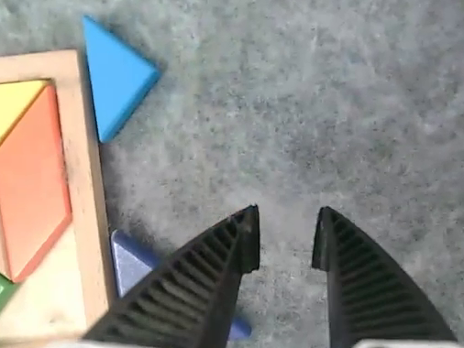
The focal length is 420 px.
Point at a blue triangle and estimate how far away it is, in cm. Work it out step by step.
Location: (115, 75)
Opposite edges: (90, 79), (158, 69)
Apparent span = sqrt((158 - 90)**2 + (79 - 69)**2) = 69 px
Physical span ~ 2.6 cm
Depth = focal length * physical span / apparent span = 420 * 2.6 / 69 = 15.8 cm
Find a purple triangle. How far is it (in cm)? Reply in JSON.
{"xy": [129, 263], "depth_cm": 16.2}
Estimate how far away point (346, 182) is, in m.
0.172
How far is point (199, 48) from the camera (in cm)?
16.8
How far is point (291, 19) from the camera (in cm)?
16.7
